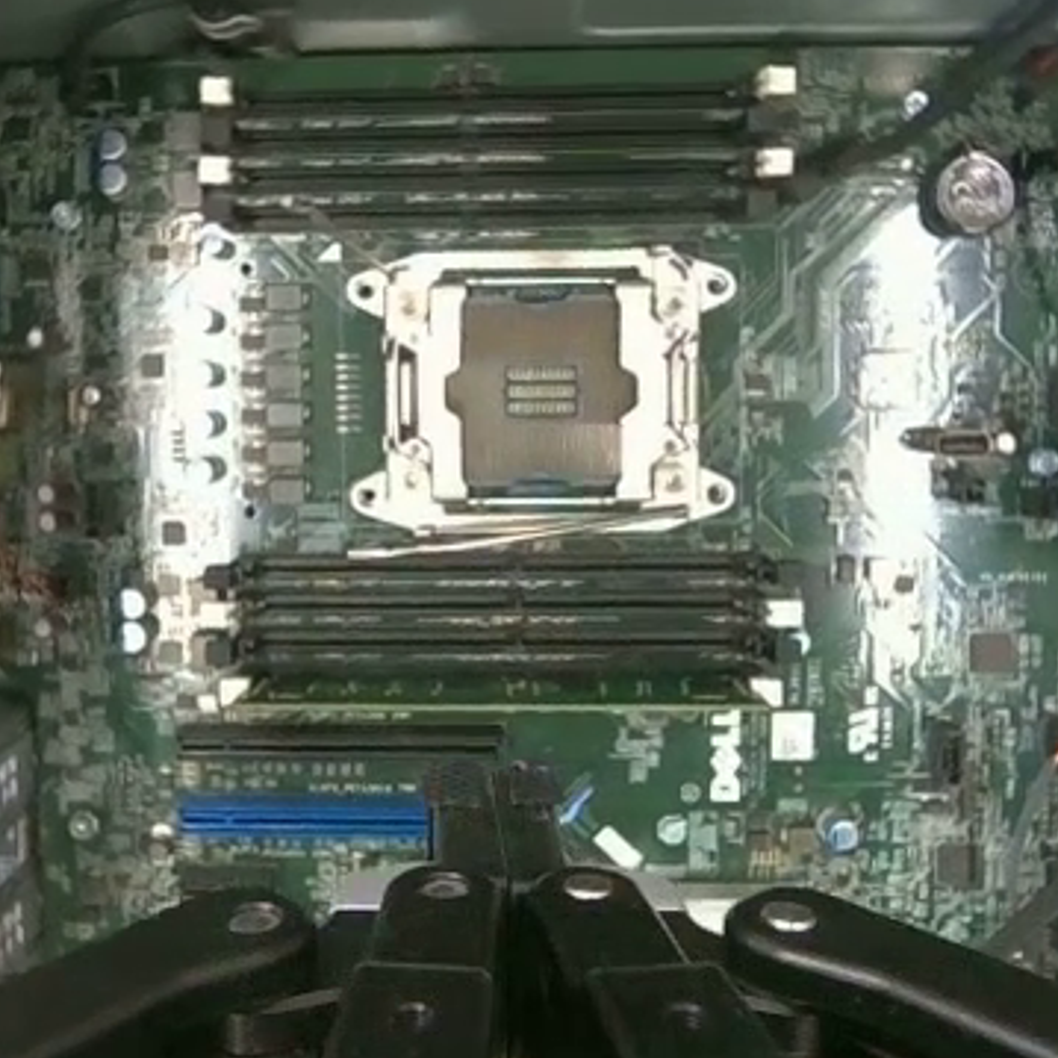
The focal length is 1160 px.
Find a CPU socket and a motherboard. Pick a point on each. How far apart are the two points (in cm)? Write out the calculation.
CPU socket: at (537, 366), depth ≈ 31.2 cm
Motherboard: at (414, 411), depth ≈ 31.4 cm
Offset across the image ≈ 3.5 cm
Depth offset = 31.4 − 31.2 = 0.2 cm
Total distance = √(offset across the image² + depth offset²) = √(3.5² + 0.2²) = 3.5 cm
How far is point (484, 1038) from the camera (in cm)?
7.9
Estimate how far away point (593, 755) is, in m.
0.319
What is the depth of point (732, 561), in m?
0.311
